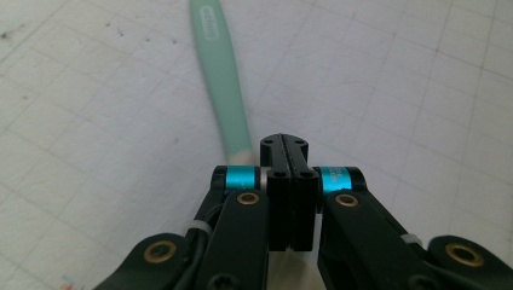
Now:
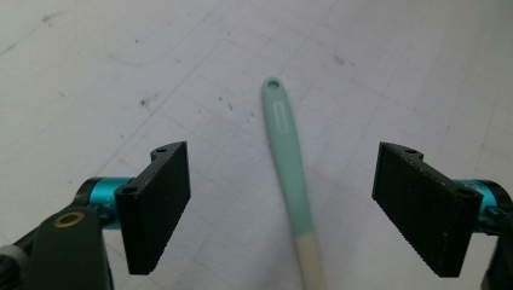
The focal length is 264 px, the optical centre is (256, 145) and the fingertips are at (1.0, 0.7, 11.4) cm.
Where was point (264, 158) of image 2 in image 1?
[159, 87]
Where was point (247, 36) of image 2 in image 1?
out of view
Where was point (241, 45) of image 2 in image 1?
out of view
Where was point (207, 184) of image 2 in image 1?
[83, 123]
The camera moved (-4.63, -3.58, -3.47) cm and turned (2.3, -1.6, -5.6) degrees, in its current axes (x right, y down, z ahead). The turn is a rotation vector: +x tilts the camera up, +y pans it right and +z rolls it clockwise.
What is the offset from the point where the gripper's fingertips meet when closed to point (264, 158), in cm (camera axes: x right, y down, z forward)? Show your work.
In image 1: (159, 87)
Lens distortion: small
Corrected for the turn = (159, 87) rotated by (-2.3, 1.6, 5.6) degrees = (174, 90)
Disparity in x = 174 − 264 = -90 px
Pixels from centre = 174 − 256 = -82 px
Depth = (focal length × move right − pixels from centre × move ahead) / disparity = (264 × (-4.63) − (-82) × (-3.47)) / (-90) = (-1222.32 − 284.54) / (-90) = -1506.86 / (-90) = 16.7 cm
Right of the camera = (x − centre x) × depth / focal length = (264 − 256) × 16.7 / 264 = 0.5 cm
Down from the camera = (y − centre y) × depth / focal length = (158 − 145) × 16.7 / 264 = 0.8 cm
Offset = (right, down, depth) − fingertips = (0.5, 0.8, 16.7) − (1.0, 0.7, 11.4) = (-0.5, 0.1, 5.3) cm
Between the fingers? no
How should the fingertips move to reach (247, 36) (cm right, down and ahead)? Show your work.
In image 1: out of view, so can't triangulate
Depth by eye ≈ 20.8 cm
Right of the camera = (x − centre x) × depth / focal length = (247 − 256) × 20.8 / 264 = -0.7 cm
Down from the camera = (y − centre y) × depth / focal length = (36 − 145) × 20.8 / 264 = -8.6 cm
Offset = (right, down, depth) − fingertips = (-0.7, -8.6, 20.8) − (1.0, 0.7, 11.4) = (-1.7, -9.3, 9.4) cm
Between the fingers? no
